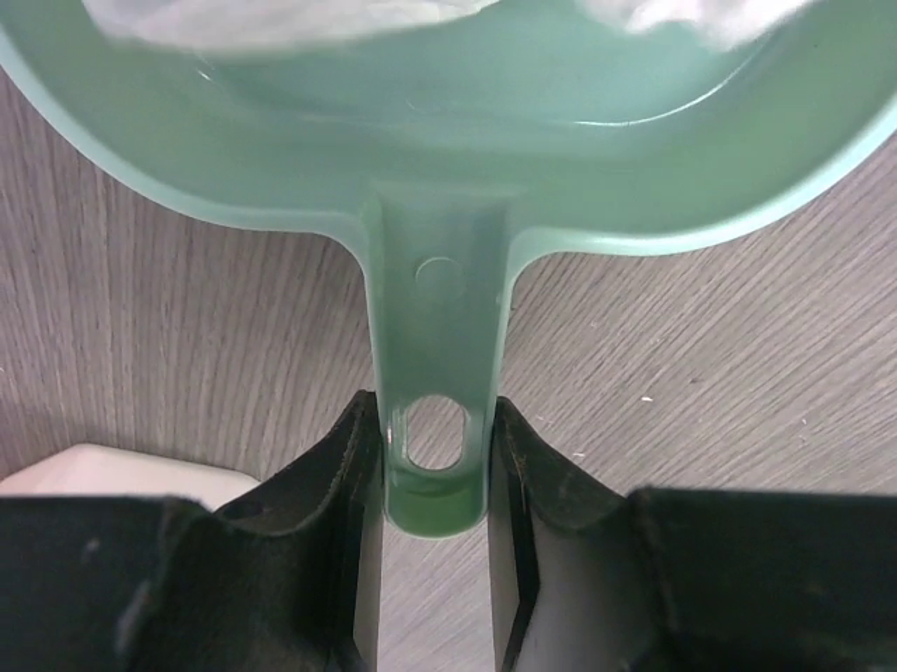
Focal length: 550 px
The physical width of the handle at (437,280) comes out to 0.026 metres.
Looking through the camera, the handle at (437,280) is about 0.106 metres away.
